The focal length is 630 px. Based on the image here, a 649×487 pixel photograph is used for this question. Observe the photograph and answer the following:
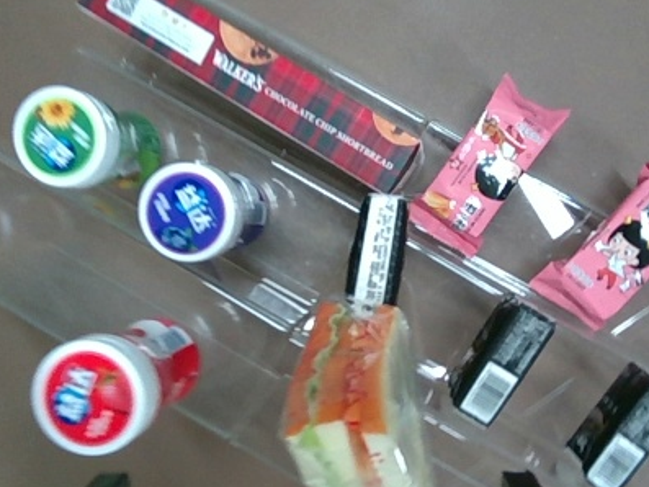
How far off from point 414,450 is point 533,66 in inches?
12.66

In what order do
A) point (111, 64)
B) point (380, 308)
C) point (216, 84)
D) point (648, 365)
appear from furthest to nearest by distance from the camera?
point (111, 64) → point (648, 365) → point (216, 84) → point (380, 308)

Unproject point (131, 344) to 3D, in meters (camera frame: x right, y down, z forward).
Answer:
(-0.093, 0.049, 0.310)

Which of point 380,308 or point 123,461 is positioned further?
point 123,461

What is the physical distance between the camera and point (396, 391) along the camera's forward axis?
0.979 feet

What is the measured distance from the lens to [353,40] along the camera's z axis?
0.50 meters

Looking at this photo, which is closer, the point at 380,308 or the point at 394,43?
the point at 380,308

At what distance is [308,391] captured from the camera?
0.941 ft

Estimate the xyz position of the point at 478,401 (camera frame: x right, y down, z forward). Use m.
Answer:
(0.090, 0.092, 0.360)

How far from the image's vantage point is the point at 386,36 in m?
0.50

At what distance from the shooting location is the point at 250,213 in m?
0.39

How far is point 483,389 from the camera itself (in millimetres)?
359

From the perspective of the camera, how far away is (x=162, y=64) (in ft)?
1.68

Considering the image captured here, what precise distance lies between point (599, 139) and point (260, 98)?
26.4 cm

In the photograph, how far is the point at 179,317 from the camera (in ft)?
1.73

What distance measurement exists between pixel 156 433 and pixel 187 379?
0.684 feet

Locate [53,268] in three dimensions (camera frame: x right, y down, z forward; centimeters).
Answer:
(-22.7, 2.2, 54.2)

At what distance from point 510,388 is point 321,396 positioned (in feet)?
0.45

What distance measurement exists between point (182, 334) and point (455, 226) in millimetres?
199

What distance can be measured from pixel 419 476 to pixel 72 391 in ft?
0.56

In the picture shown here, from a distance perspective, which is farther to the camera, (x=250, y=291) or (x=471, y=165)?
(x=250, y=291)

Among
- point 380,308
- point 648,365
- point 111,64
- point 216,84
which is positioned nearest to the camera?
point 380,308

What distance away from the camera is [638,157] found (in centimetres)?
47.4
